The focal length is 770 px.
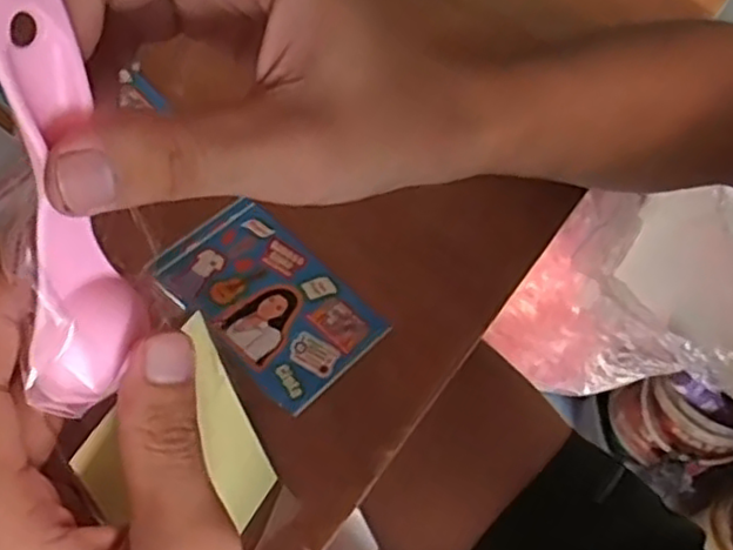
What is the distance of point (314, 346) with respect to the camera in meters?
0.34

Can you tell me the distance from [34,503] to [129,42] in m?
0.13

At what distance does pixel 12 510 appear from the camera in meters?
0.18

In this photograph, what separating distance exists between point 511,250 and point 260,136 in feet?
0.74

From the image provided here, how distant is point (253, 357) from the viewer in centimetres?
34.0

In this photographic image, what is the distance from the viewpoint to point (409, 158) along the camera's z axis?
21.6 cm

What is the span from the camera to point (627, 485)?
51.3cm

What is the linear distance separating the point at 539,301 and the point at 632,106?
472mm

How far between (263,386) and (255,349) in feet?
0.06

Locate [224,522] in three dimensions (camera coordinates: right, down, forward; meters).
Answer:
(-0.037, 0.065, 0.202)

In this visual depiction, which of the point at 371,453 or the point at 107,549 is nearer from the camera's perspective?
the point at 107,549

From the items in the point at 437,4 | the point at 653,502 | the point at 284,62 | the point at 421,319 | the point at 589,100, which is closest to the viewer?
the point at 284,62

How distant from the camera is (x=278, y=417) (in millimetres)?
323

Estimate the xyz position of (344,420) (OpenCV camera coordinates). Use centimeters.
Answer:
(-0.9, 6.2, 33.0)

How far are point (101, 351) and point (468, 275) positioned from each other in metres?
0.21

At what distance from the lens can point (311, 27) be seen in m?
0.18

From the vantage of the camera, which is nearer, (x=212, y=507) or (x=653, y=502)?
(x=212, y=507)

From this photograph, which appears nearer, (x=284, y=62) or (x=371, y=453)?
(x=284, y=62)

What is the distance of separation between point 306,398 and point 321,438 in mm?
19

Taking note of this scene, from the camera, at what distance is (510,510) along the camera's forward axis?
1.552 ft

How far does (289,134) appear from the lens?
0.595 ft

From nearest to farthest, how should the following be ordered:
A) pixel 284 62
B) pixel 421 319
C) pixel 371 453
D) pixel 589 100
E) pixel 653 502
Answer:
1. pixel 284 62
2. pixel 589 100
3. pixel 371 453
4. pixel 421 319
5. pixel 653 502

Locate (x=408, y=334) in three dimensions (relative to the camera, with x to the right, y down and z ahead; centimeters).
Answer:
(1.9, 2.7, 35.4)
